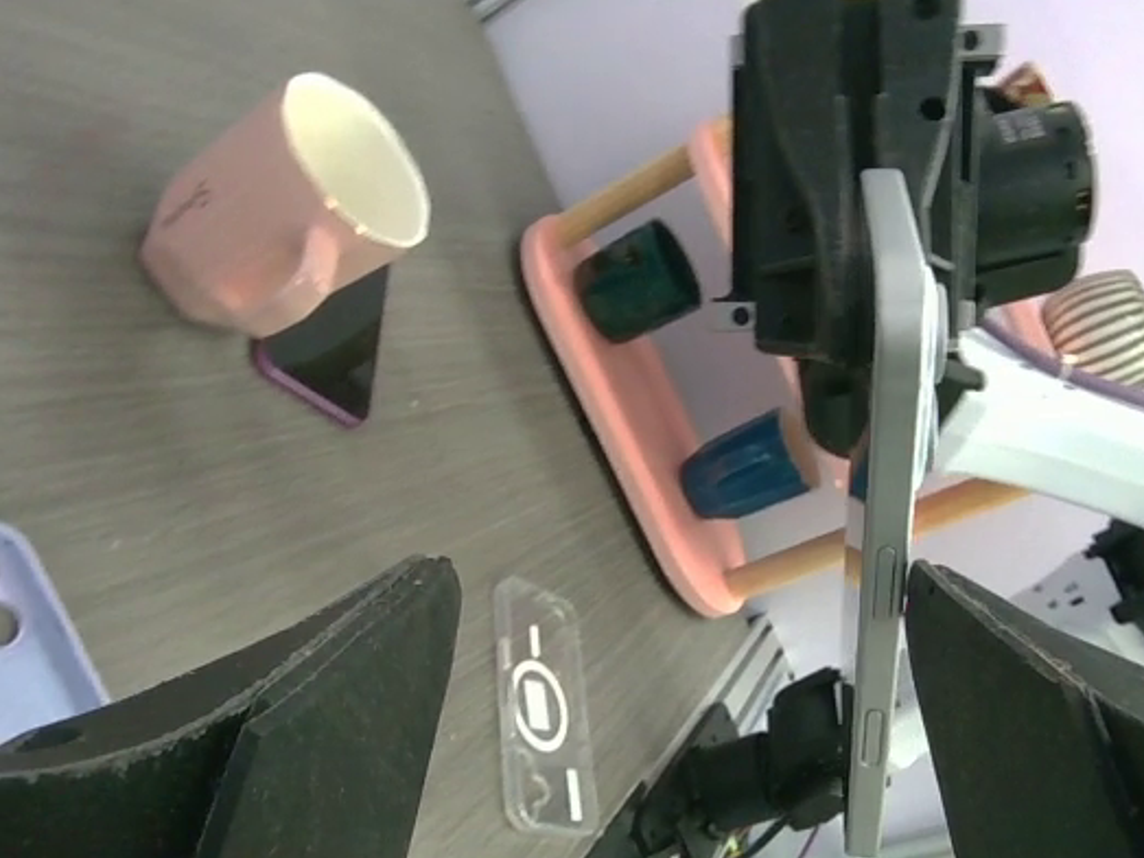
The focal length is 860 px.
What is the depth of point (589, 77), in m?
0.89
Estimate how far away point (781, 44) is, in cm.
22.7
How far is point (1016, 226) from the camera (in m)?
0.31
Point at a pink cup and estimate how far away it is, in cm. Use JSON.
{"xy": [309, 198], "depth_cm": 34.3}
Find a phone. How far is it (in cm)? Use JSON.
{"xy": [318, 357], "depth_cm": 45.6}
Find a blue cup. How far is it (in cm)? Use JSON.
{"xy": [755, 467], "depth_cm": 74.3}
